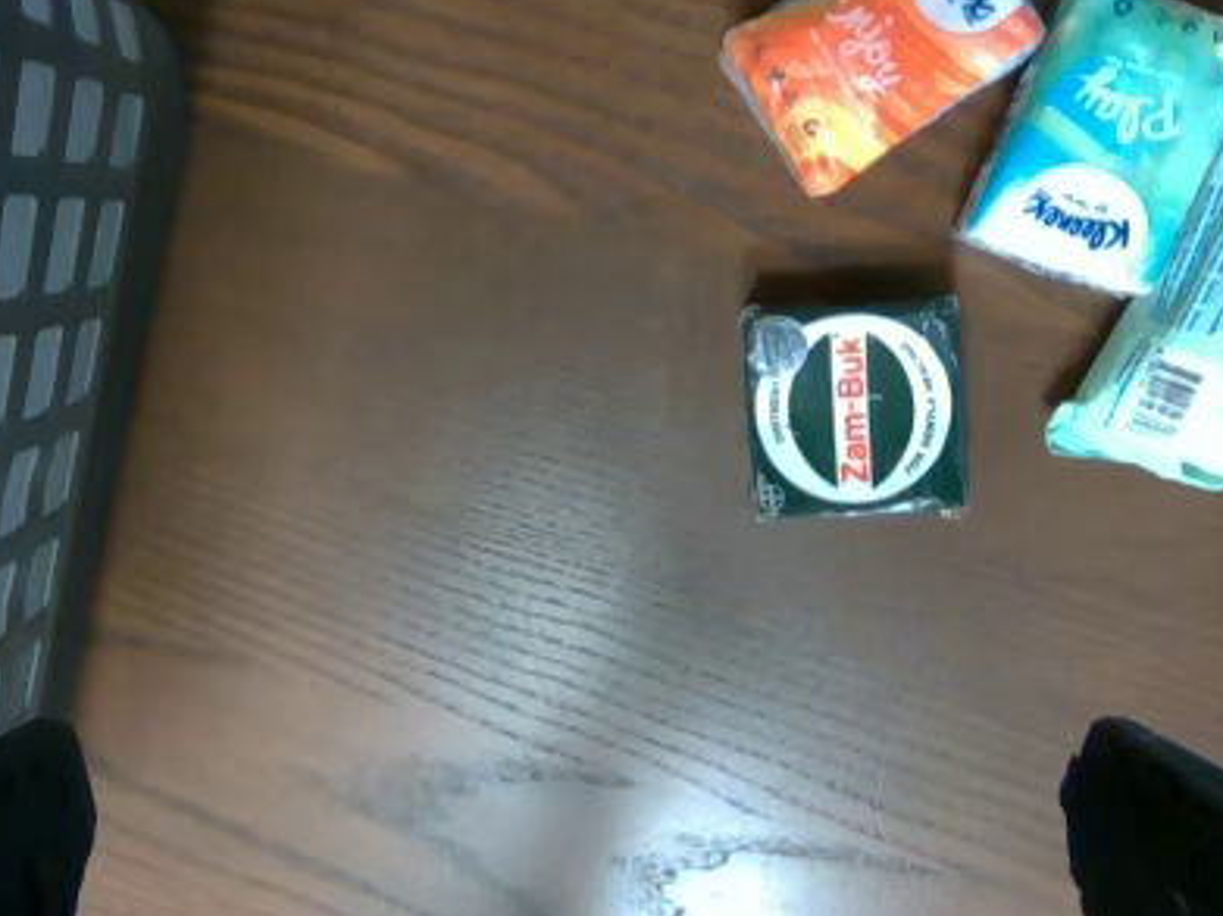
The straight-line distance between the green Zam-Buk box @ (855, 370) and the orange Kleenex pack @ (905, 29) is 0.093 m.
Measured across, the green Zam-Buk box comes to 0.060 m.
